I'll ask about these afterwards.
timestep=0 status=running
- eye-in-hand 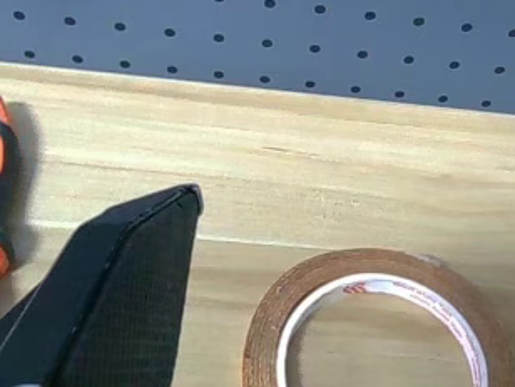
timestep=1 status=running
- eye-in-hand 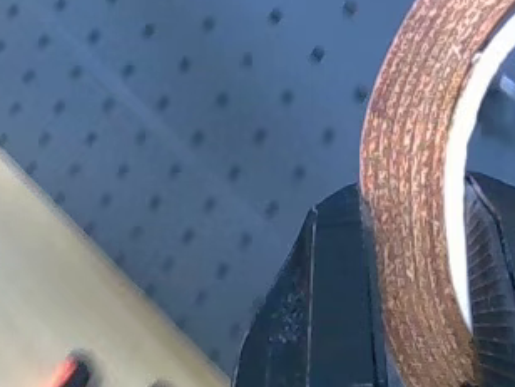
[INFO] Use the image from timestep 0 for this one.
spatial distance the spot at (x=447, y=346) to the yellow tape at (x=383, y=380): 3.1 cm
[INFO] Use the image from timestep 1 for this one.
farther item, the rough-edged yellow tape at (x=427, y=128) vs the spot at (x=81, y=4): the spot at (x=81, y=4)
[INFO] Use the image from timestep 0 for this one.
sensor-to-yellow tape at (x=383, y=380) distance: 24.9 cm
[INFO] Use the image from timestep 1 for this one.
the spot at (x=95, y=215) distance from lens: 36.8 cm
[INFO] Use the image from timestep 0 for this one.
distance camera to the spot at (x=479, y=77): 33.3 cm
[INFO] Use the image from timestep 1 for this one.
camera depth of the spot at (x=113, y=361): 35.6 cm
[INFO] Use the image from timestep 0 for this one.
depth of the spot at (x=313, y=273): 27.1 cm
